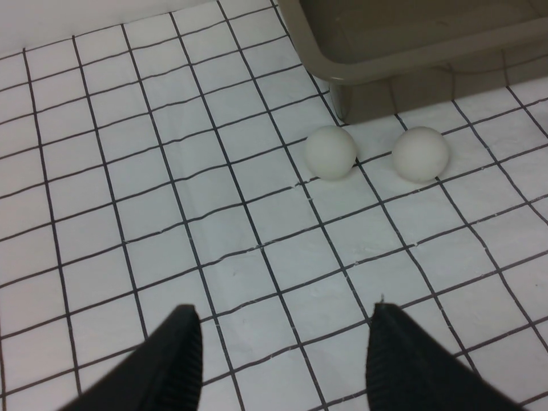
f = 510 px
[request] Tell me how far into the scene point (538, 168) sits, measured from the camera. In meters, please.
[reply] It's 0.397 meters away.
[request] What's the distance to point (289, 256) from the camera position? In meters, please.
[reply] Point (289, 256) sits about 0.372 meters away.
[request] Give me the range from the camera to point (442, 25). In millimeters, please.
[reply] Depth: 483 millimeters.
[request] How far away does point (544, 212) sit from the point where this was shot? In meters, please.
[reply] I'd estimate 0.377 meters.
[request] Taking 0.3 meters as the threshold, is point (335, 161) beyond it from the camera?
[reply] yes
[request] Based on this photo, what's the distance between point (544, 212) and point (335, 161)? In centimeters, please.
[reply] Somewhere around 15.6 centimeters.
